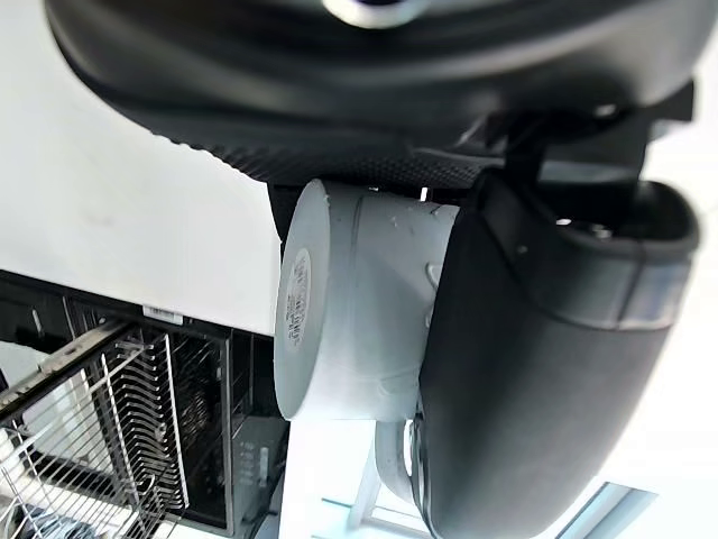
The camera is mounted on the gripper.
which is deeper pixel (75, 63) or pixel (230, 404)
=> pixel (230, 404)
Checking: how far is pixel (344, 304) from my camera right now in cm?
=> 7.0 cm
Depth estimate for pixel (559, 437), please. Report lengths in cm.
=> 5.2 cm
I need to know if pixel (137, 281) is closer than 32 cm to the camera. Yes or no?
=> no
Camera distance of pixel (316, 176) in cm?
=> 9.0 cm
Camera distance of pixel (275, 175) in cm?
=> 9.1 cm
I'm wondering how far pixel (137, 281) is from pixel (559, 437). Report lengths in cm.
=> 52.2 cm
